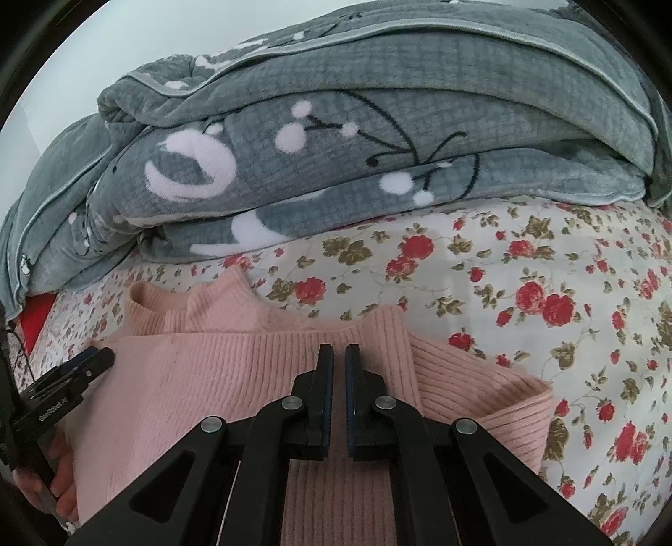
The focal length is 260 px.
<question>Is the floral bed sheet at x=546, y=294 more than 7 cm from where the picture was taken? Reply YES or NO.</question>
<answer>YES</answer>
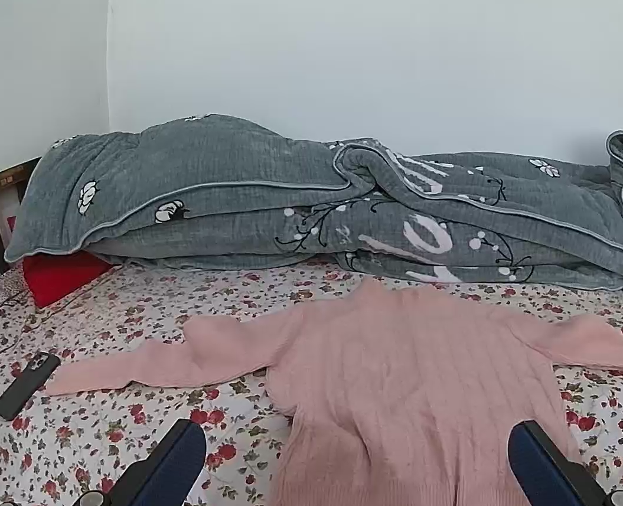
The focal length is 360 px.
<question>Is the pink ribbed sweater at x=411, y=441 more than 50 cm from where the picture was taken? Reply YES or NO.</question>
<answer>NO</answer>
